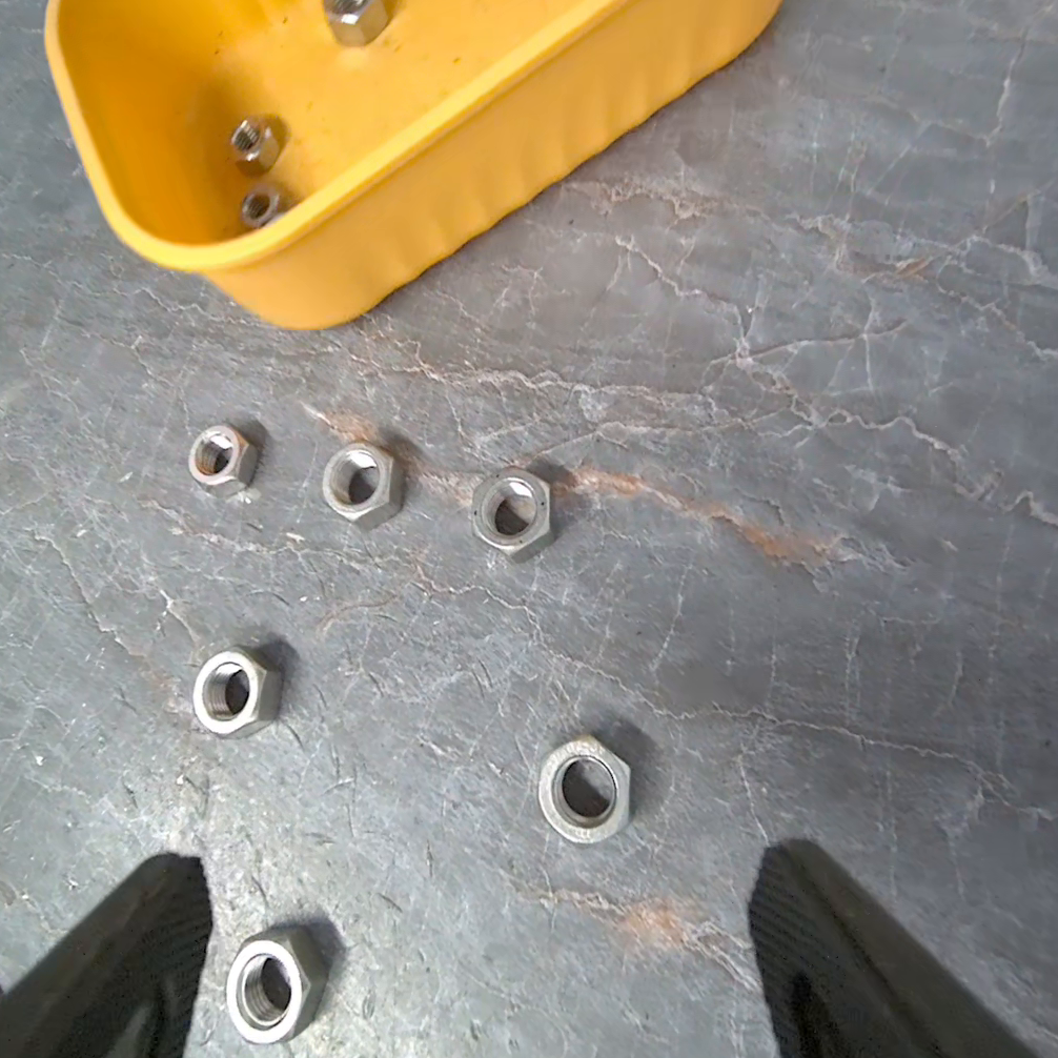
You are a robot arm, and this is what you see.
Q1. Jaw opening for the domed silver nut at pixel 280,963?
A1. roughly 1.1 inches

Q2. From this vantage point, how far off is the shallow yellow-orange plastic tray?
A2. roughly 7.5 inches

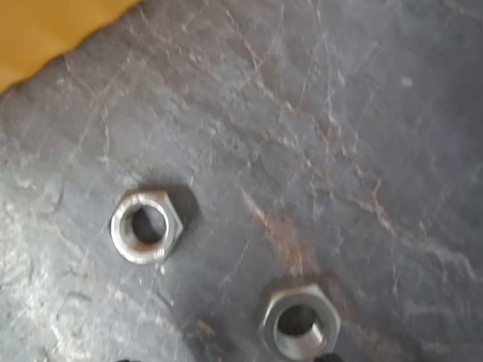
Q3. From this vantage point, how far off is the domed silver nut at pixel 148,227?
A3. roughly 4.7 inches

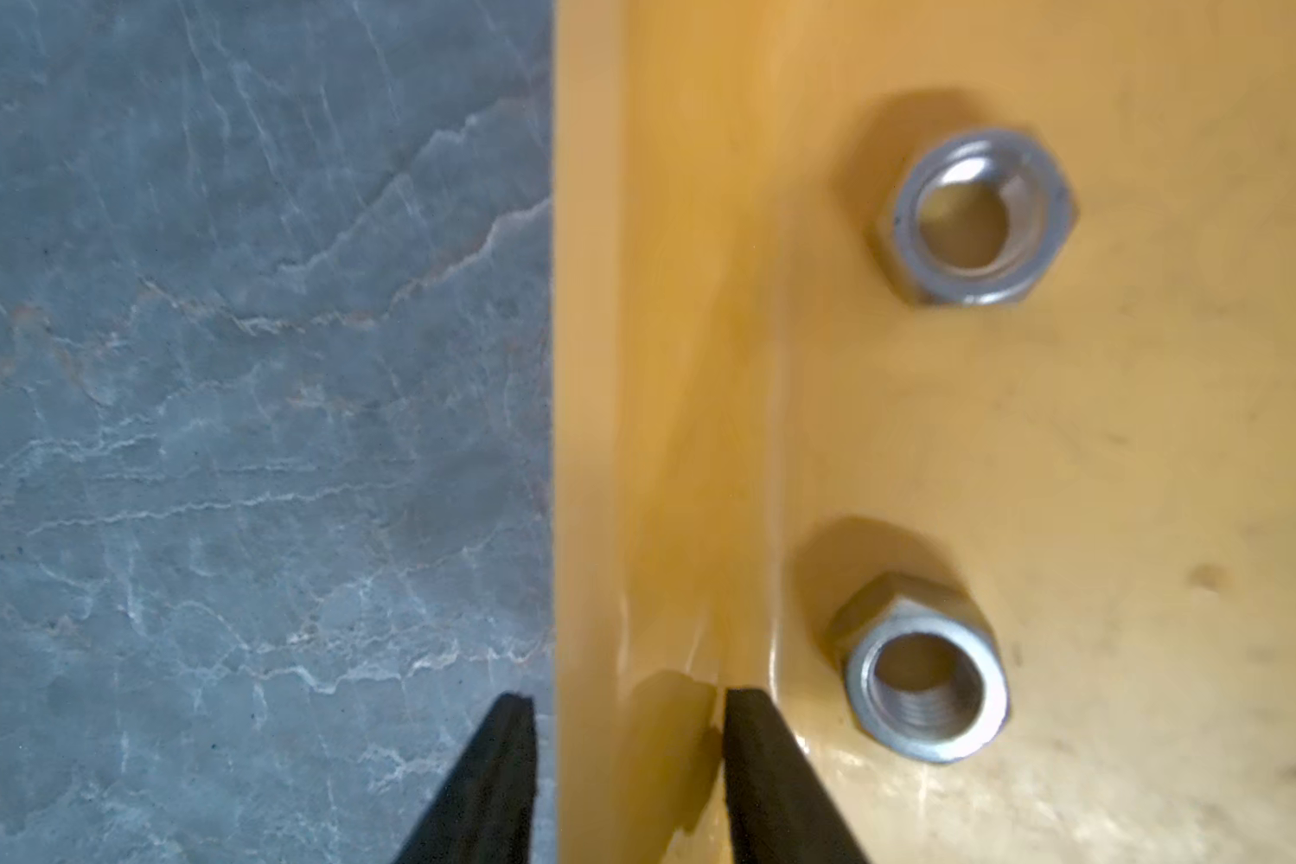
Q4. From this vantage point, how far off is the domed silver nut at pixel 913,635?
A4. roughly 4.0 inches

